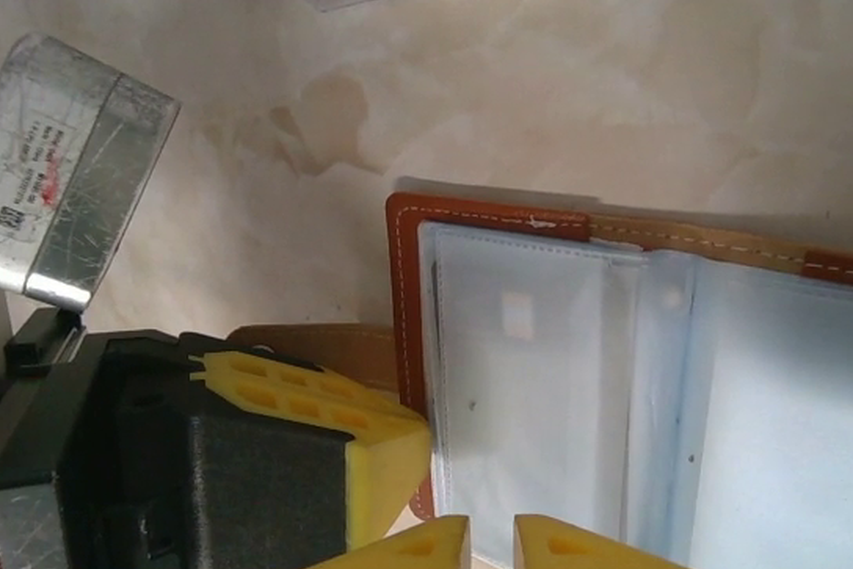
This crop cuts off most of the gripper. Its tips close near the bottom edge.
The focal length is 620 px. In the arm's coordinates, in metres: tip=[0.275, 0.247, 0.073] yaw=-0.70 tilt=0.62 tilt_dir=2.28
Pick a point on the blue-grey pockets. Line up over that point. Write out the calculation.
Blue-grey pockets: at (538, 367)
Spot straight below the gripper: (630, 404)
Error right in the image: about -0.023 m
Error up in the image: about 0.002 m
Image right, in the arm's axes = (cos(yaw), sin(yaw)) = (cos(-0.70), sin(-0.70)) = (0.765, -0.644)
Image up, in the arm's axes = (-sin(yaw), cos(yaw)) = (0.644, 0.765)
Move = error right * image right + error up * image up = -0.023 * (0.765, -0.644) + 0.002 * (0.644, 0.765) = (-0.016, 0.016) m
New position = tip + move = (0.275, 0.247) + (-0.016, 0.016) = (0.259, 0.263) m
Length of the move = sqrt((-0.016)^2 + 0.016^2) = 0.023 m
Lined up before moving (within 0.02 m)? 0.023 >= 0.02, so no
